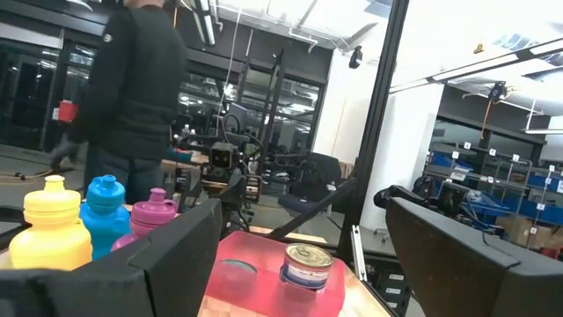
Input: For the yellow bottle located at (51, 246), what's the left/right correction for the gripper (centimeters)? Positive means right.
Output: -24.6
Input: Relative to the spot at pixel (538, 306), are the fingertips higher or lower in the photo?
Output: higher
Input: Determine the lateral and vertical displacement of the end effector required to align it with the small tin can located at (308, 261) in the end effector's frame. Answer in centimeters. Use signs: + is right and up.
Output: [3.1, -26.7]
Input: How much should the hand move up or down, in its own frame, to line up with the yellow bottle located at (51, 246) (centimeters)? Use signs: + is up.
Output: -12.3
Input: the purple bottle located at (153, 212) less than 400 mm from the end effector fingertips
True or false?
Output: true
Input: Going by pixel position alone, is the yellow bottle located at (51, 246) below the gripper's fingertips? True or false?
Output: true
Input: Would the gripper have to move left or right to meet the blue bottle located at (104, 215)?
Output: left
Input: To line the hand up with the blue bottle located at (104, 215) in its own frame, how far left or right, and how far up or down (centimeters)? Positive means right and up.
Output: [-27.1, -15.9]
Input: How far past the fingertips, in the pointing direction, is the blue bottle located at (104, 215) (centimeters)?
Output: 26.2
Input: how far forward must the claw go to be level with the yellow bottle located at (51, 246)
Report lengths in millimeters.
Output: 141
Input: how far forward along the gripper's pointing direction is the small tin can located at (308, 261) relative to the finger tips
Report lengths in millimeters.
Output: 298
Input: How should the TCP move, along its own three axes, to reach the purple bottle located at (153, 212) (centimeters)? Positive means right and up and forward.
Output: [-15.5, -10.6, 18.0]
